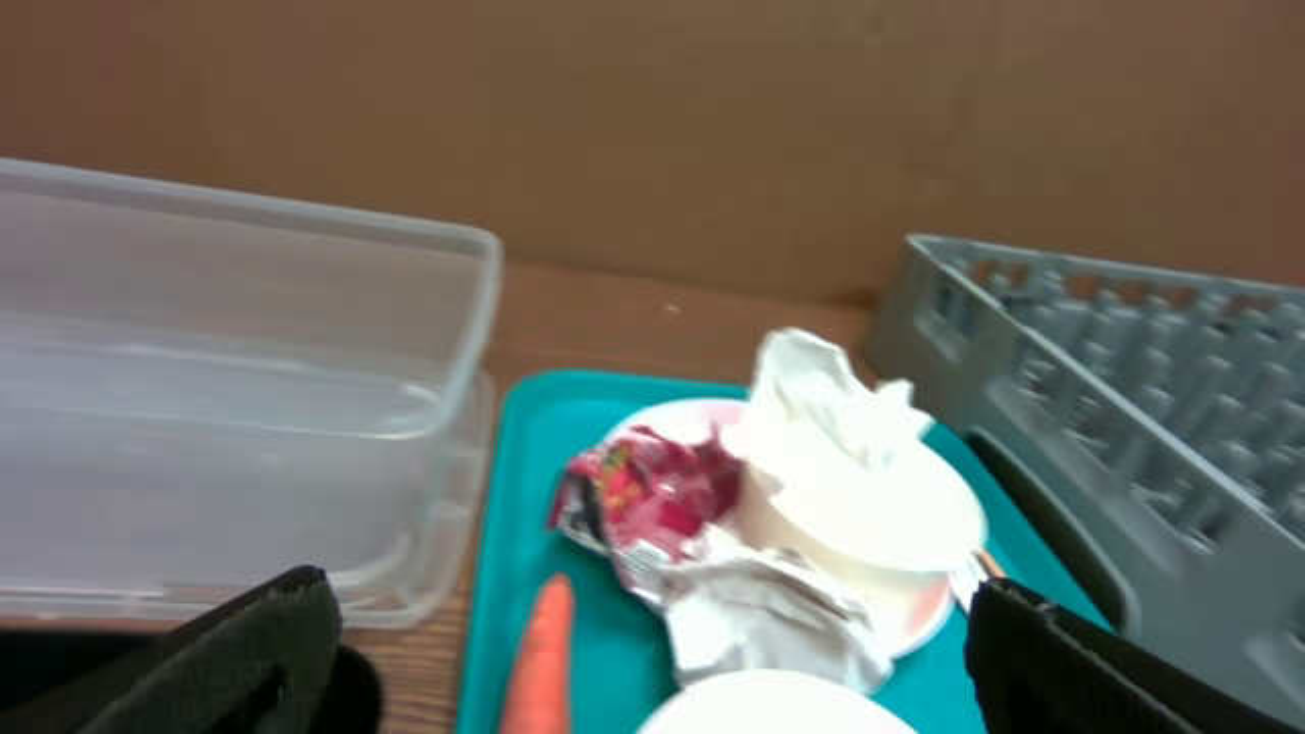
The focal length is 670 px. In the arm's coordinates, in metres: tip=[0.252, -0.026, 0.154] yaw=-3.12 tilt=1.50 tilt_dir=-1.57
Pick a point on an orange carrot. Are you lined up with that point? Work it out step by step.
Orange carrot: pixel (551, 635)
Where the gripper would land, going straight down: below the picture
Offset right in the picture ≈ -0.010 m
Offset up in the picture ≈ 0.103 m
Picture right, in the arm's axes = (cos(yaw), sin(yaw)) = (cos(-3.12), sin(-3.12)) = (-1.000, -0.022)
Picture up, in the arm's axes = (-sin(yaw), cos(yaw)) = (0.022, -1.000)
Move = offset right × picture right + offset up × picture up = -0.010 × (-1.000, -0.022) + 0.103 × (0.022, -1.000) = (0.012, -0.103) m
Goal = tip + move = (0.252, -0.026) + (0.012, -0.103) = (0.264, -0.129) m
Distance to move = √(0.012² + (-0.103)²) = 0.104 m
Lined up (within 0.02 m)? 0.104 ≥ 0.02, so no
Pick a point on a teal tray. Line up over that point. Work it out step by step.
Teal tray: pixel (563, 406)
Where the gripper would land, going straight down: below the picture
Offset right in the picture ≈ -0.024 m
Offset up in the picture ≈ 0.281 m
Picture right, in the arm's axes = (cos(yaw), sin(yaw)) = (cos(-3.12), sin(-3.12)) = (-1.000, -0.022)
Picture up, in the arm's axes = (-sin(yaw), cos(yaw)) = (0.022, -1.000)
Move = offset right × picture right + offset up × picture up = -0.024 × (-1.000, -0.022) + 0.281 × (0.022, -1.000) = (0.030, -0.280) m
Goal = tip + move = (0.252, -0.026) + (0.030, -0.280) = (0.282, -0.306) m
Distance to move = √(0.030² + (-0.280)²) = 0.282 m
Lined up to begin with (within 0.02 m)? 0.282 ≥ 0.02, so no
